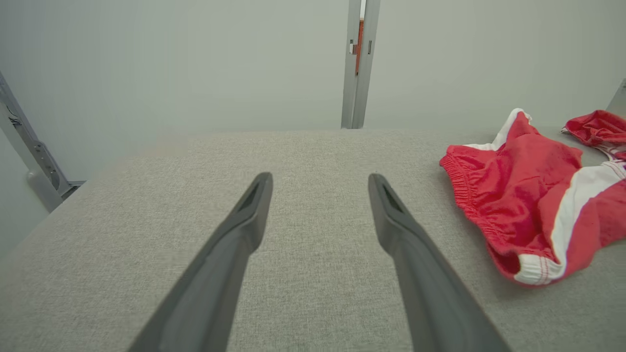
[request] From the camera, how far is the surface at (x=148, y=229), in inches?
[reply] Approximately 9.7 inches.
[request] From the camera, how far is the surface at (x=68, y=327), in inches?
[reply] Approximately 6.6 inches.
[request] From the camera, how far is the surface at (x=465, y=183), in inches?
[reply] Approximately 10.3 inches.
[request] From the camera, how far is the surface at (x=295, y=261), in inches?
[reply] Approximately 8.5 inches.
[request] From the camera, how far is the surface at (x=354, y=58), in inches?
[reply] Approximately 26.8 inches.
